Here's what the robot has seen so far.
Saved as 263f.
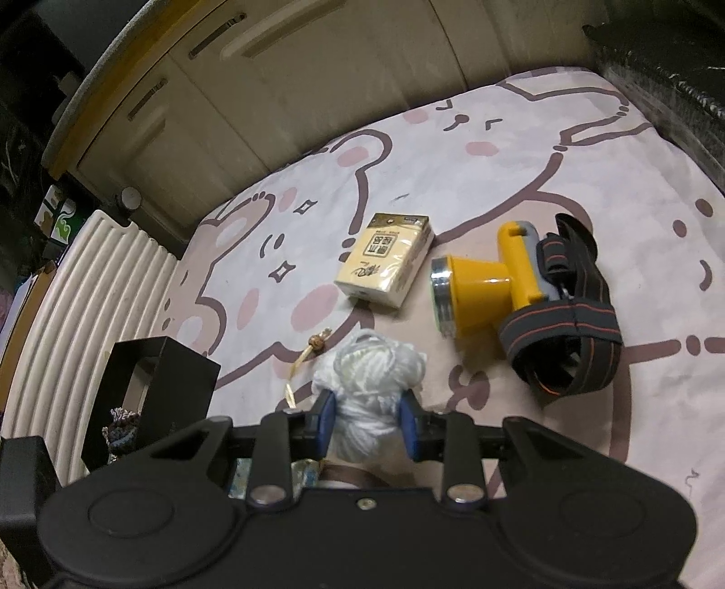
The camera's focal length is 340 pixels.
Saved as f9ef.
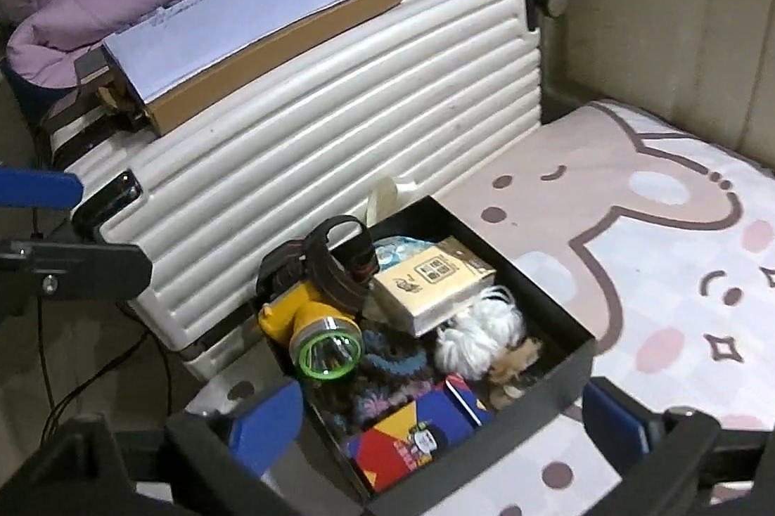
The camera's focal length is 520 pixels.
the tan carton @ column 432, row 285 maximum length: 8.1 cm
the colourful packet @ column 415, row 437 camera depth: 33.4 cm
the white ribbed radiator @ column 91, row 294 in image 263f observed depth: 39.0 cm
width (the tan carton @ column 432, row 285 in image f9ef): 5.6 cm
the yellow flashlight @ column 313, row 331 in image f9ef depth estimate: 32.5 cm
